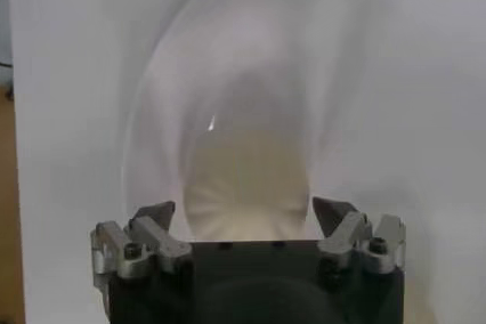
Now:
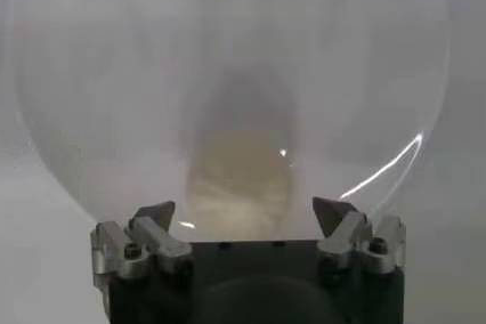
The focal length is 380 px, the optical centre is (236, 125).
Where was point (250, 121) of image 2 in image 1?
hidden
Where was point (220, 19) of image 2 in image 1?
[347, 135]
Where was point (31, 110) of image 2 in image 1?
hidden
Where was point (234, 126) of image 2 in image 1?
hidden
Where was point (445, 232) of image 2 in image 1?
out of view
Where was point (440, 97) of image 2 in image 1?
out of view
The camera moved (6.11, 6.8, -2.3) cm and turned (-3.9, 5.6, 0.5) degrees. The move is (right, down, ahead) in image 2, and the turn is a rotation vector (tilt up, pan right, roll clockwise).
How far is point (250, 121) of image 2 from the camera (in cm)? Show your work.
Same point in image 1: hidden, so can't triangulate
Depth: about 29.6 cm
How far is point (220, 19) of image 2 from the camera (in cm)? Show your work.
Same point in image 1: (347, 135)
Lens distortion: small
Without the rotation = (347, 135) rotated by (3.9, -5.6, -0.5) degrees = (308, 108)
Shift in y = 108 - 19 = 89 px
Pixels from centre = 108 - 125 = -17 px
Depth = (focal length * move down - pixels from centre * move ahead) / shift = (380 * 6.8 - (-17) * (-2.3)) / 89 = (2584 - 39.1) / 89 = 2544.9 / 89 = 28.6 cm
